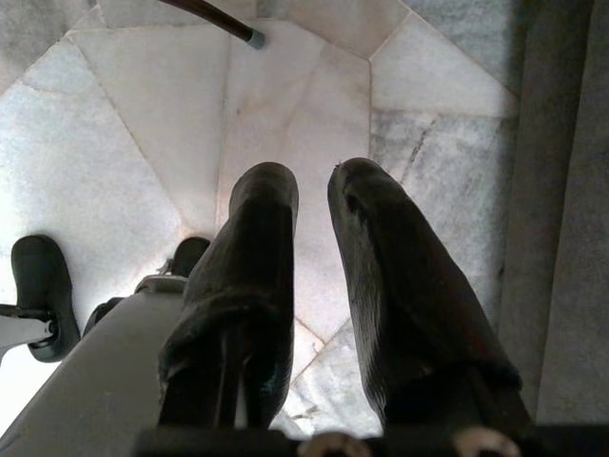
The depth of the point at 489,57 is 66.8 cm.
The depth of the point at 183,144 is 61.6 cm.
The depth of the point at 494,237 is 68.2 cm.
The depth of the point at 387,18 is 64.6 cm.
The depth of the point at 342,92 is 64.1 cm.
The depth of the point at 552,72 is 50.9 cm.
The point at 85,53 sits 59.7 cm from the camera.
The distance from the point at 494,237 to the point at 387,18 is 42.1 cm.
